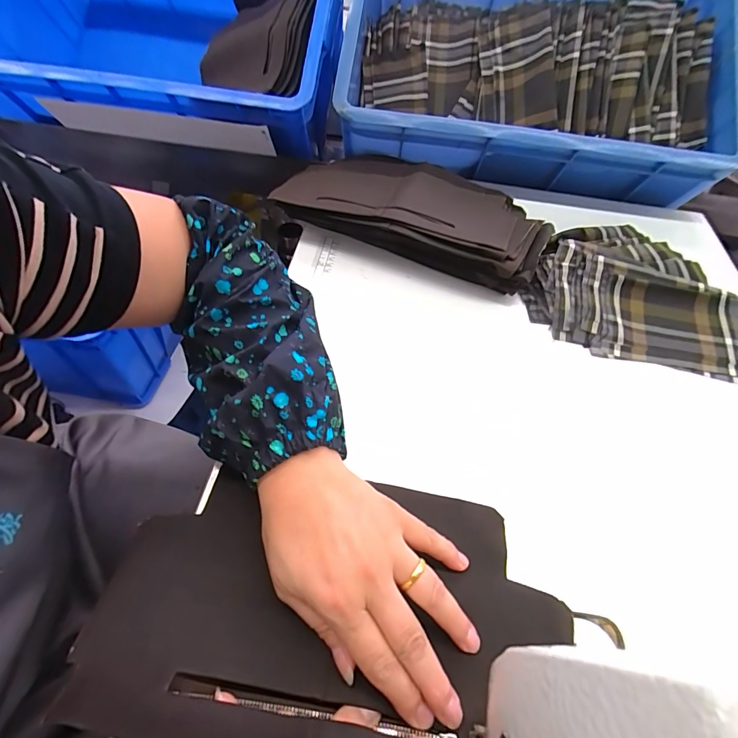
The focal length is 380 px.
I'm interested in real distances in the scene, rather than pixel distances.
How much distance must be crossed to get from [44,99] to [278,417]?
58.9 cm

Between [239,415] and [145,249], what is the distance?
13.4cm

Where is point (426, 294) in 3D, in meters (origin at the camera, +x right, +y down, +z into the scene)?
(0.066, -0.084, 0.429)

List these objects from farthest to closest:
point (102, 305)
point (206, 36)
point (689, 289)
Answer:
1. point (206, 36)
2. point (689, 289)
3. point (102, 305)

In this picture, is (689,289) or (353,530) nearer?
(353,530)

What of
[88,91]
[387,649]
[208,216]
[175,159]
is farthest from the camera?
[175,159]

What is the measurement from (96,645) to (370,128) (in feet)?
1.857

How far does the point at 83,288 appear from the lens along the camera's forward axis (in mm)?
237

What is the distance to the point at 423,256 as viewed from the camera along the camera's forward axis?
1.356 ft

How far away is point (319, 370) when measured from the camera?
272 millimetres

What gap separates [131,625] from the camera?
0.725ft

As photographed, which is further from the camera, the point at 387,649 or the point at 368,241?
the point at 368,241

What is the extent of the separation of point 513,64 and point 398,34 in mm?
173

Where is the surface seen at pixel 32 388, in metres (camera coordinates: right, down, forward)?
(-0.229, 0.014, 0.257)

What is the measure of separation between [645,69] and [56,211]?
2.236 feet

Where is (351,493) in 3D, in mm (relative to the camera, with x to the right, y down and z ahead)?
(-11, 79, 241)

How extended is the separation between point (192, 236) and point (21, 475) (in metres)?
0.193

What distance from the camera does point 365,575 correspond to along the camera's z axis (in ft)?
0.691

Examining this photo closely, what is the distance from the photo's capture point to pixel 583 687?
7.8cm

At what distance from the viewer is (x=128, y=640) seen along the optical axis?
21.5 cm

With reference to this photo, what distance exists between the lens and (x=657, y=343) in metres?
0.384

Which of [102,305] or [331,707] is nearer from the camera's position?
[331,707]

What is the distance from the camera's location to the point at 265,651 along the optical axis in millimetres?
219
